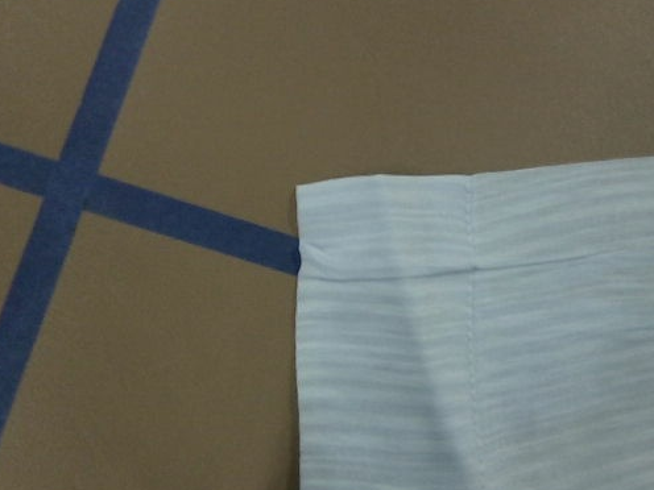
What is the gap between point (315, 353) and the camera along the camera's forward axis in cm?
15.9

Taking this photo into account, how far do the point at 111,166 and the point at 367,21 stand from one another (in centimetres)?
7.9

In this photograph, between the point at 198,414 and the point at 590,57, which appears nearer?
the point at 198,414

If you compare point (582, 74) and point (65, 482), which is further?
point (582, 74)

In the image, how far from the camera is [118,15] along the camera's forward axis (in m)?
0.161

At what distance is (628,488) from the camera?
0.538 ft

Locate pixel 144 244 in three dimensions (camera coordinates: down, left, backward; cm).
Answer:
(0.0, 4.6, -15.7)

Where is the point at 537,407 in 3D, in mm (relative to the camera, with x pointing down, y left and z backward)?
(44, -56, -163)

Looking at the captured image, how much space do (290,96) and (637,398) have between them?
0.126 metres

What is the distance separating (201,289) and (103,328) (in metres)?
0.025

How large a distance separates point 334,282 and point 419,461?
0.168 ft

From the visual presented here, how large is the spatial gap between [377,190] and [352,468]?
0.237ft

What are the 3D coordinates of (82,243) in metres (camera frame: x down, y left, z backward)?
(-0.001, 0.061, -0.155)

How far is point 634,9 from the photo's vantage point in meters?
0.179

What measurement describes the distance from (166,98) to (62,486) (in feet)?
0.326

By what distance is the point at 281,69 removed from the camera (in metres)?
0.165

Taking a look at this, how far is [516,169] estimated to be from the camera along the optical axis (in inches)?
6.71

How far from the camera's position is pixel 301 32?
167mm

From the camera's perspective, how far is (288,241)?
0.162 m

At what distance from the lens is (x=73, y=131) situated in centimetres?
15.8

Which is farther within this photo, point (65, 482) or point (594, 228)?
point (594, 228)
